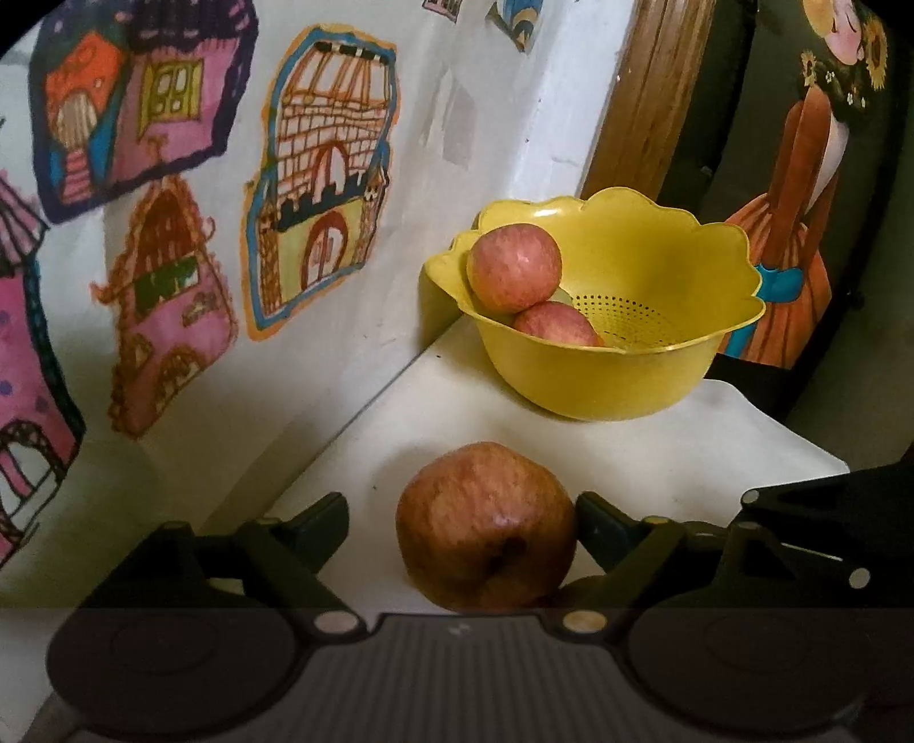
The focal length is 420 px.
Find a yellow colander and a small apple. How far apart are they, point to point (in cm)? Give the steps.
Yellow colander: at (661, 284), depth ≈ 30.8 cm
Small apple: at (486, 538), depth ≈ 12.3 cm
Gap across the image ≈ 20.5 cm
Depth gap = 30.8 - 12.3 = 18.5 cm
Total distance = √(gap across the image² + depth gap²) = √(20.5² + 18.5²) = 27.6 cm
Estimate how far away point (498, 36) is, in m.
0.187
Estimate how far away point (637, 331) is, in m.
0.331
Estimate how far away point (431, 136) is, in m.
0.180
